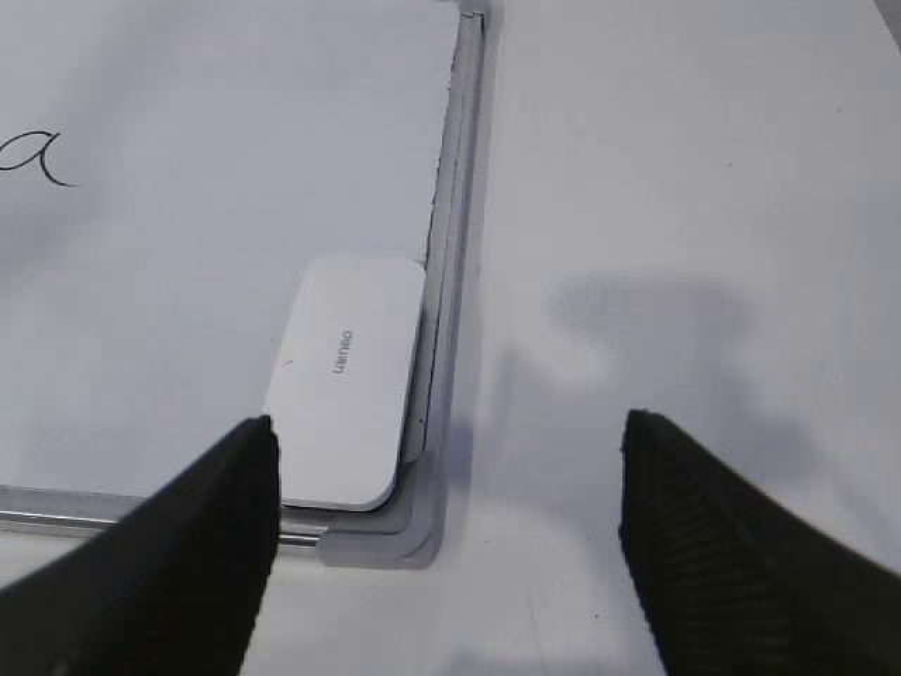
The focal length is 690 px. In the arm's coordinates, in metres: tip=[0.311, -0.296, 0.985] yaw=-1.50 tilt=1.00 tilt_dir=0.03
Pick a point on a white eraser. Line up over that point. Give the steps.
White eraser: at (339, 386)
Spot straight below the gripper: (411, 628)
Offset right in the picture: about -0.034 m
Offset up in the picture: about 0.092 m
Picture right, in the arm's axes = (cos(yaw), sin(yaw)) = (cos(-1.50), sin(-1.50)) = (0.071, -0.997)
Picture up, in the arm's axes = (-sin(yaw), cos(yaw)) = (0.997, 0.071)
Move = offset right * picture right + offset up * picture up = -0.034 * (0.071, -0.997) + 0.092 * (0.997, 0.071) = (0.089, 0.040) m
Goal = tip + move = (0.311, -0.296) + (0.089, 0.040) = (0.400, -0.256) m
Length of the move = sqrt(0.089^2 + 0.040^2) = 0.098 m
Lined up before the move (within 0.02 m)? 0.098 >= 0.02, so no
